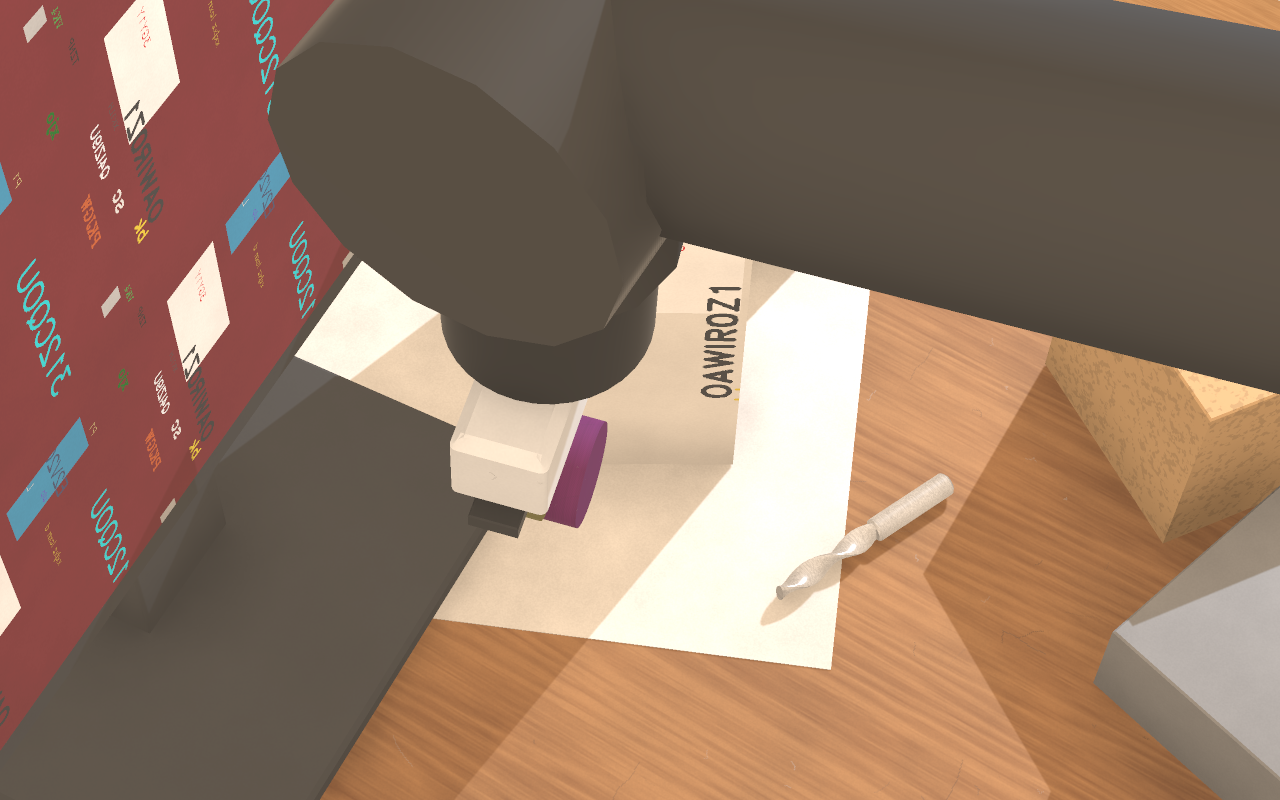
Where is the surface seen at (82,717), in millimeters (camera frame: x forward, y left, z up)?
(912, 209, -119)

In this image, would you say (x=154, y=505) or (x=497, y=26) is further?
(x=154, y=505)

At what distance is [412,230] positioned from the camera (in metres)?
0.624

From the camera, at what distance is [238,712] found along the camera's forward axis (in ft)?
3.002

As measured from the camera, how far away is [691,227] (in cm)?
59.4

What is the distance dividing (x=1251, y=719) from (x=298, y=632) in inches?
14.07

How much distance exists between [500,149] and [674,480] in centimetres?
42.4

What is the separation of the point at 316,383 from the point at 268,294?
0.389 feet

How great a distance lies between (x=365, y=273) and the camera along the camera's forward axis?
1.042 m

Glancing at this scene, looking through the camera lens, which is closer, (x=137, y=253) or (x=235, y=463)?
(x=137, y=253)

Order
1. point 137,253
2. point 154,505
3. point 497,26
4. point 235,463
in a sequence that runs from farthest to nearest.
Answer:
point 235,463
point 154,505
point 137,253
point 497,26

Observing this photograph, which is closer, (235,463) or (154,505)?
(154,505)

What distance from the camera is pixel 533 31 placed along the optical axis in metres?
0.573

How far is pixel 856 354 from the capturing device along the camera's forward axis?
3.358ft

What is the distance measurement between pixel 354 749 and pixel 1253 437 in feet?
1.186

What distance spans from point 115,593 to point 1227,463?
0.421m

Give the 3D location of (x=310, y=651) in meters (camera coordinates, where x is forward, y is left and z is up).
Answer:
(0.930, 0.126, -0.096)

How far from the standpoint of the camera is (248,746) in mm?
907

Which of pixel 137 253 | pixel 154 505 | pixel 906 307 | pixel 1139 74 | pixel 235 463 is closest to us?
pixel 1139 74

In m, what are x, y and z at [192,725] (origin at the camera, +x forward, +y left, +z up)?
(0.912, 0.167, -0.122)

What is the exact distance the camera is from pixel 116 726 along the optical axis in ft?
2.988

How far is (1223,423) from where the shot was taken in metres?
0.907

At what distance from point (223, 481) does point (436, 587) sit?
9.9 cm
